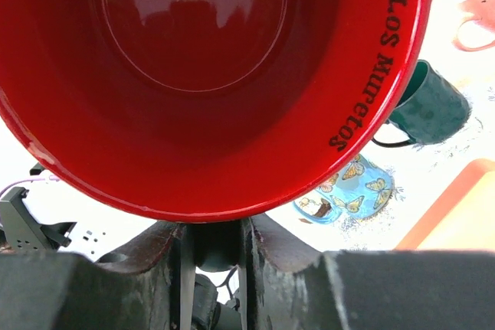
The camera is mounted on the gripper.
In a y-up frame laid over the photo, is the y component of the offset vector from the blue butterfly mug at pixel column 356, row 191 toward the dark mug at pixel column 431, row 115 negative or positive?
positive

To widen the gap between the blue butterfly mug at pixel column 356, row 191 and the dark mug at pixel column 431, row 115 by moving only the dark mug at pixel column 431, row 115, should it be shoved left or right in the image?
right

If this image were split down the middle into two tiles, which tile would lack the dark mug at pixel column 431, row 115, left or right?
left

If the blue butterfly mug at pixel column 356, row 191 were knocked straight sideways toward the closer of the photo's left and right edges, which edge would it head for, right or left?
right

